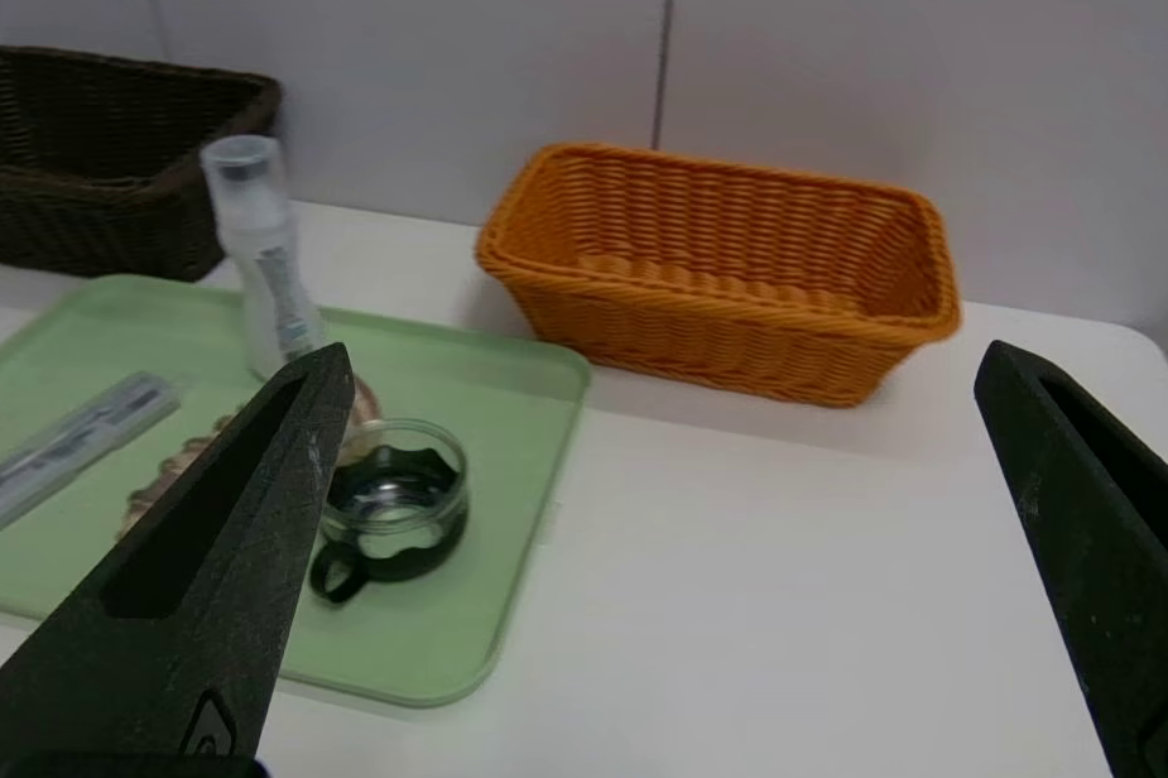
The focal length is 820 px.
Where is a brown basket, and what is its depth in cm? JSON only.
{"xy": [677, 239], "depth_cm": 63.1}
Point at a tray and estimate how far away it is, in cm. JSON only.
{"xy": [402, 649], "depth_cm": 38.3}
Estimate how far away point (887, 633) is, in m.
0.402
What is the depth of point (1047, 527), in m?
0.100
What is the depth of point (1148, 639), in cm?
7.9
